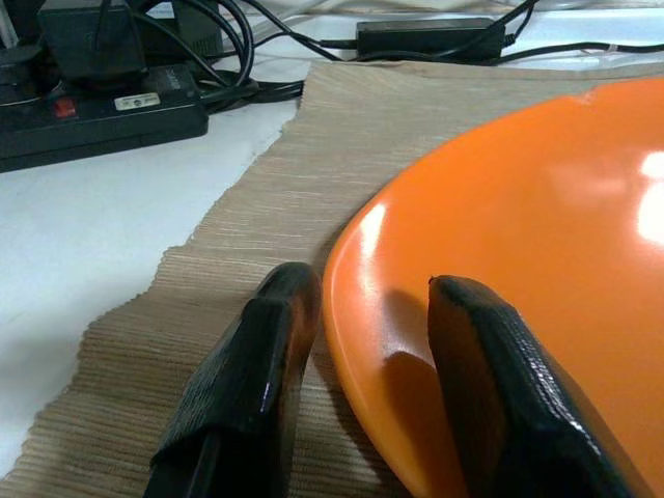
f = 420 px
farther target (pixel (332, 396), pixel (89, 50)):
Pixel (89, 50)
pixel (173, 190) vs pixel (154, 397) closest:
Pixel (154, 397)
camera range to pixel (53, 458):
4.0 inches
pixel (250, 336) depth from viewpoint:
2.7 inches
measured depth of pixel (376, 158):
9.0 inches
